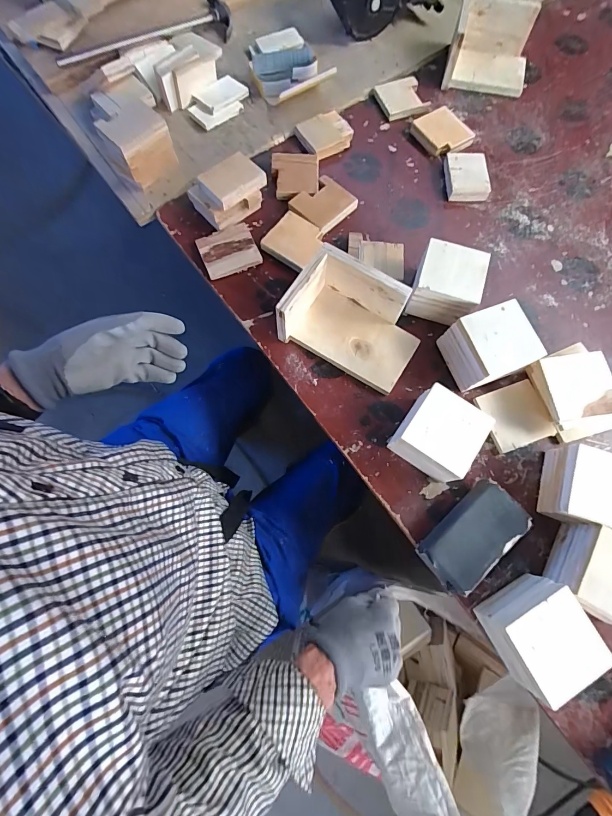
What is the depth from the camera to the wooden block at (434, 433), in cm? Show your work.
Edges: (467, 401), (420, 471)
Physical span across the line of sight: about 11.6 cm
Span in pixels = sqrt((467 - 420)^2 + (471 - 401)^2) = 84 px
Focal length: about 370 px
Distance from the camera = focal length * physical span / span in pixels = 370 * 11.6 / 84 = 51.1 cm
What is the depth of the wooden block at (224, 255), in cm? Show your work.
Edges: (203, 262), (254, 241)
Physical span across the line of sight: about 9.3 cm
Span in pixels = sqrt((254 - 203)^2 + (262 - 241)^2) = 55 px
Distance from the camera = focal length * physical span / span in pixels = 370 * 9.3 / 55 = 62.6 cm
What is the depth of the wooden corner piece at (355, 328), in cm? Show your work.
Edges: (291, 283), (416, 350)
Physical span across the line of sight: about 20.6 cm
Span in pixels = sqrt((416 - 291)^2 + (350 - 283)^2) = 142 px
Distance from the camera = focal length * physical span / span in pixels = 370 * 20.6 / 142 = 53.7 cm
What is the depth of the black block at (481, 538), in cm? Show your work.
Edges: (511, 497), (436, 577)
Physical span across the line of sight: about 14.6 cm
Span in pixels = sqrt((511 - 436)^2 + (577 - 497)^2) = 110 px
Distance from the camera = focal length * physical span / span in pixels = 370 * 14.6 / 110 = 49.1 cm
